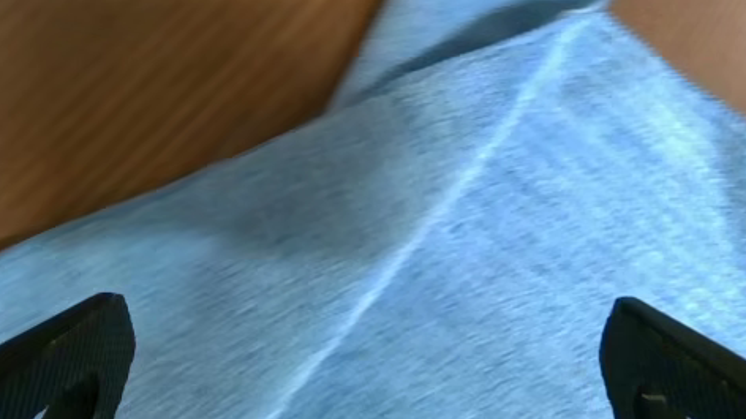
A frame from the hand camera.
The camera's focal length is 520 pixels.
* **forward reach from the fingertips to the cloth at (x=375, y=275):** 7.6 cm
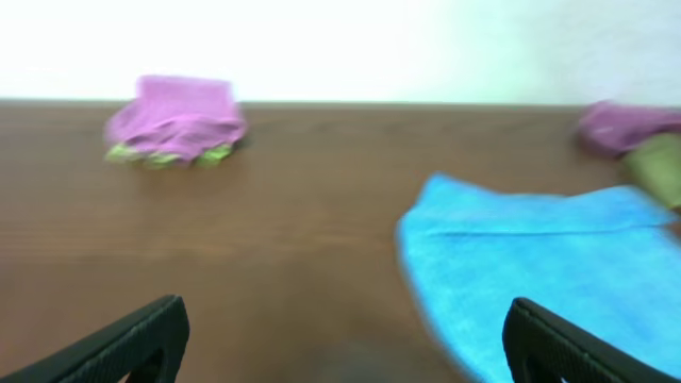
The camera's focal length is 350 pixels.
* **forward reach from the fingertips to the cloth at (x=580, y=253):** 22.0 cm
